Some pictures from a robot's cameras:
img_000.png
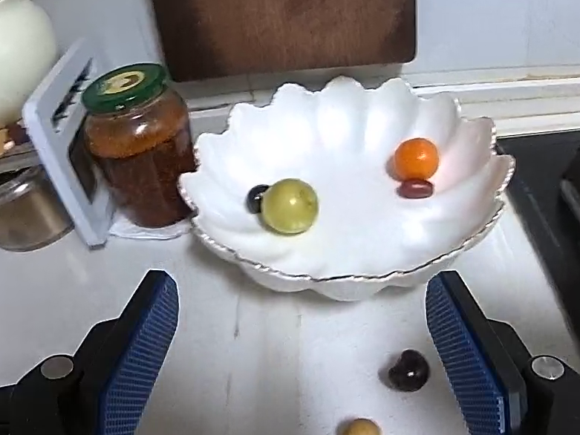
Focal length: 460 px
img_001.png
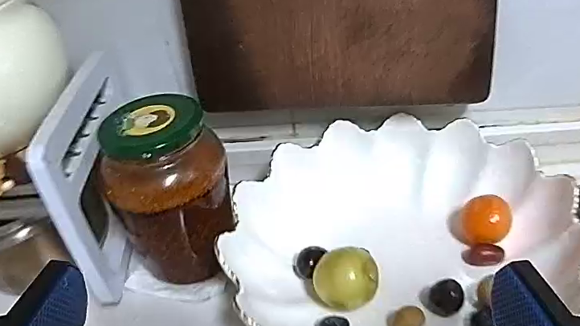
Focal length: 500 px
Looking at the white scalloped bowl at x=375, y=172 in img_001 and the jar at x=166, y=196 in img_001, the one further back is the white scalloped bowl.
